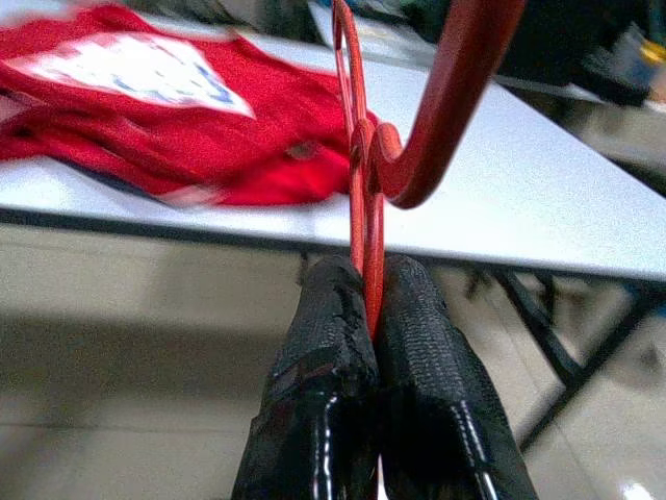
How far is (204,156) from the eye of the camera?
1.055 feet

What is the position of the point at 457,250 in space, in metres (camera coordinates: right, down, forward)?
(0.100, 0.005, 0.341)

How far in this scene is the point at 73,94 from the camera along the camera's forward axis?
0.343 meters

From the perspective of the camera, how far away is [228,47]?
0.662m

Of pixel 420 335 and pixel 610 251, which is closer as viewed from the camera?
pixel 420 335

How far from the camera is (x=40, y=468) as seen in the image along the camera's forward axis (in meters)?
0.811

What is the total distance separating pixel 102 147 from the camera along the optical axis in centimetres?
33.7

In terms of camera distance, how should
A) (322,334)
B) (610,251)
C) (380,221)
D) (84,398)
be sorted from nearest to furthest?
(322,334), (380,221), (610,251), (84,398)

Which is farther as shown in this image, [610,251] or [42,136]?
[610,251]

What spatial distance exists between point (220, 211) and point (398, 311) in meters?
0.268

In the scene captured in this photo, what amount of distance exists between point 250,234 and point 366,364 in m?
0.255

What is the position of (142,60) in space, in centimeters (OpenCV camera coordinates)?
(-20.8, -20.1, 46.3)

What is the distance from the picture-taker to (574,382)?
58.5 cm

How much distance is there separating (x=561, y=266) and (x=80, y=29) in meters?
0.604

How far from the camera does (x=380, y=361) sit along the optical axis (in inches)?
2.60

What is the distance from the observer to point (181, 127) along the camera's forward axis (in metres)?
0.360

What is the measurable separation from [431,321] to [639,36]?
4.400ft

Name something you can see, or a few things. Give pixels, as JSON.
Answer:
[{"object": "red wire", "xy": [359, 188]}]
